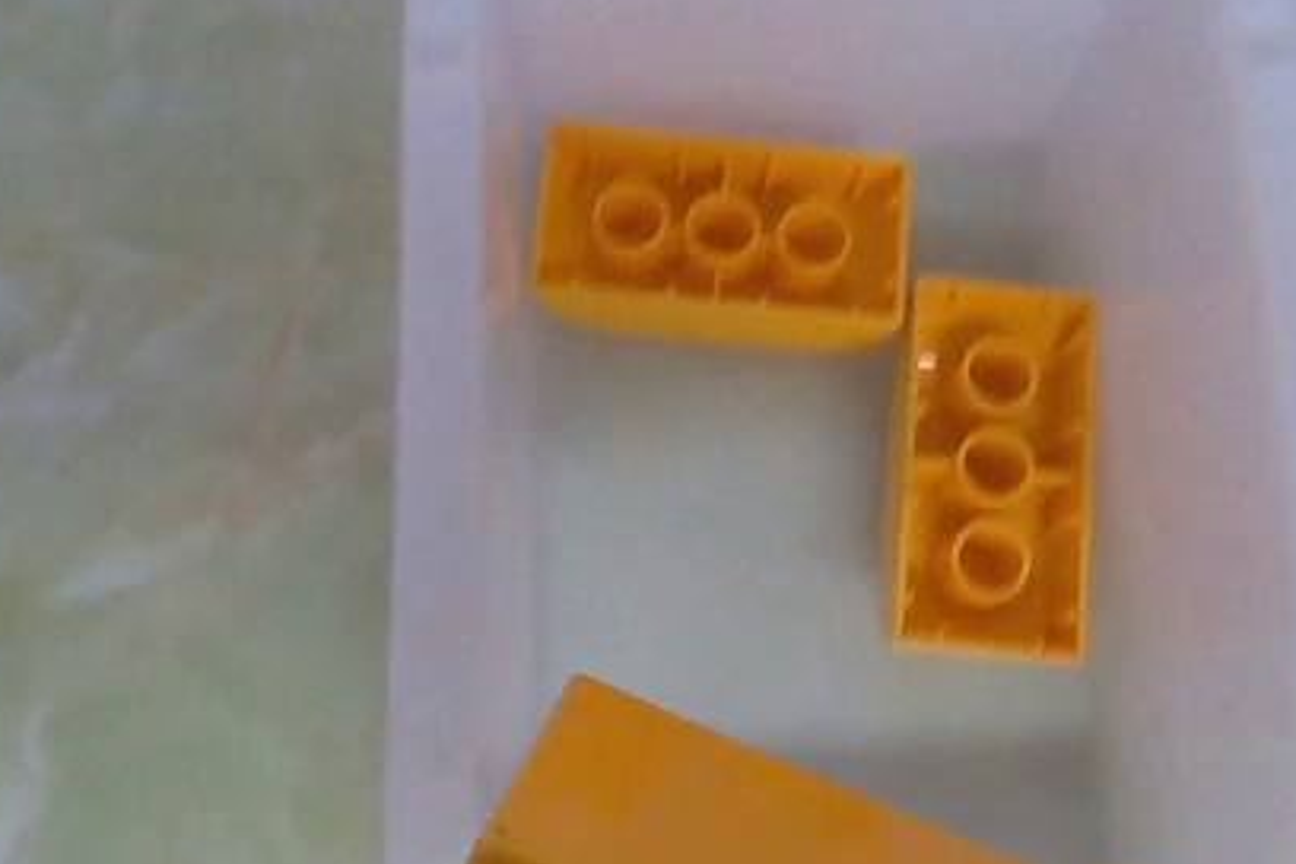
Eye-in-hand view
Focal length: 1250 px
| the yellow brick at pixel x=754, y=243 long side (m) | 0.064 |
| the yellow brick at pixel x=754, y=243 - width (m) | 0.034 |
